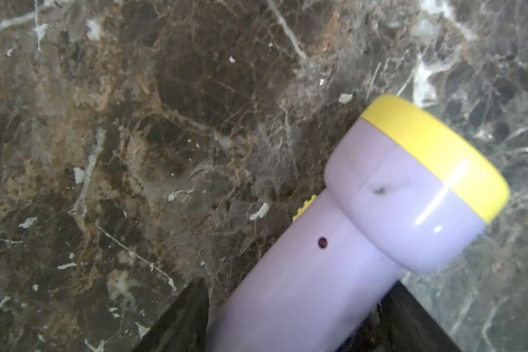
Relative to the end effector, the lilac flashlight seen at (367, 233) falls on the right.
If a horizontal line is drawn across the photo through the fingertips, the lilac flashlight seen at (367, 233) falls above it.
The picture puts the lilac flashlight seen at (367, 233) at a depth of 70 millimeters.
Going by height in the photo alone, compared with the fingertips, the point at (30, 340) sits lower.
